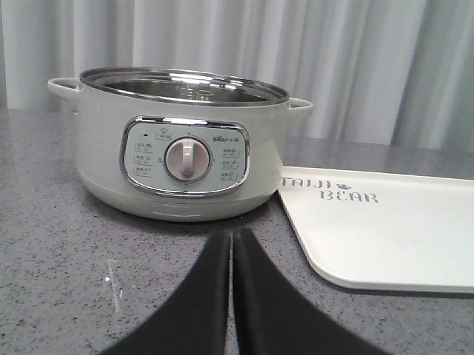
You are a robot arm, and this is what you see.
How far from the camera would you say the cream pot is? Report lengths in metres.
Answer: 0.314 m
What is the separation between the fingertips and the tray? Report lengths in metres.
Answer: 0.321 m
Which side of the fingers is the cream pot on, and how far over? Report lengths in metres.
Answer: Left by 0.036 m
